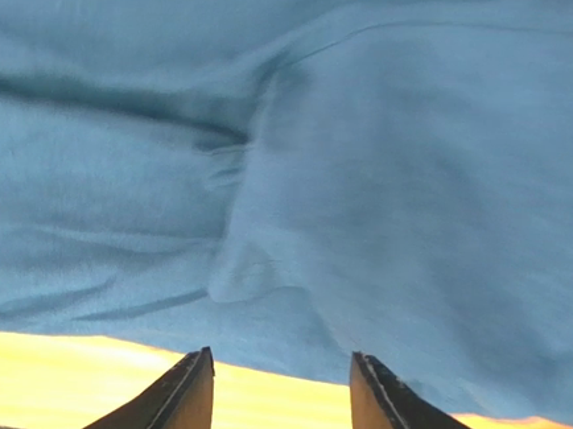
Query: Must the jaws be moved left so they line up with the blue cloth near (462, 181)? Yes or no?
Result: no
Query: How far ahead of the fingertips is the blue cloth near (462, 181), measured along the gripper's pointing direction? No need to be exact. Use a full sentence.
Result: Along the gripper's pointing direction, the blue cloth near (462, 181) lies ahead of the fingertips by 9 centimeters.
